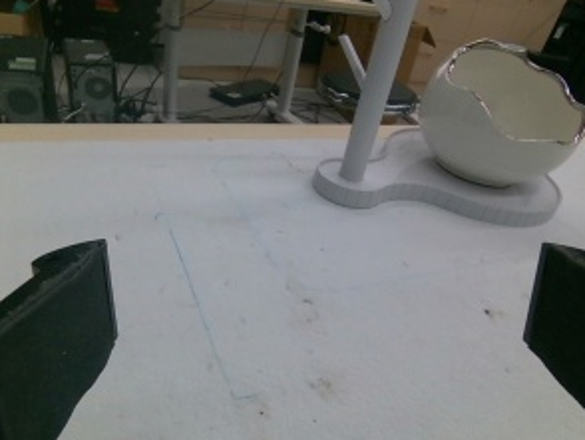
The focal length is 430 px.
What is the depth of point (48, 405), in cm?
6.5
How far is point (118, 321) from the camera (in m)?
0.212
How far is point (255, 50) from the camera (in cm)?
194.2
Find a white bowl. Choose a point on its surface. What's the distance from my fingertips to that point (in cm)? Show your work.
Where the fingertips would meet: at (313, 263), depth ≈ 11.4 cm
White bowl: at (510, 90), depth ≈ 40.8 cm
Forward = object depth − fingertip depth = 40.8 − 11.4 = 29.4 cm
Right of the fingertips ≈ 21.2 cm
Down from the fingertips ≈ -14.5 cm
Straight-line distance = √(forward² + right² + down²) = √(29.4² + 21.2² + (-14.5)²) = 39.0 cm
